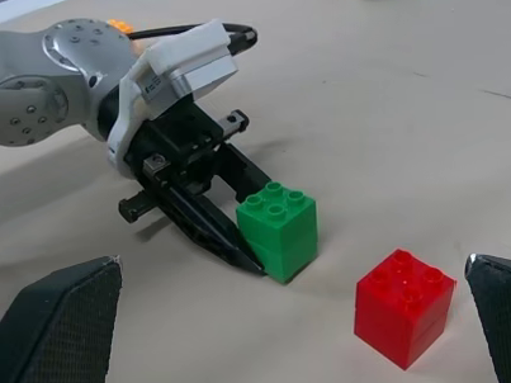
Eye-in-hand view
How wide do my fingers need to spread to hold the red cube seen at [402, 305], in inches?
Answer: About 1.8 in.
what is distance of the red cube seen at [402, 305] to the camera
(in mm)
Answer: It's 210 mm away.
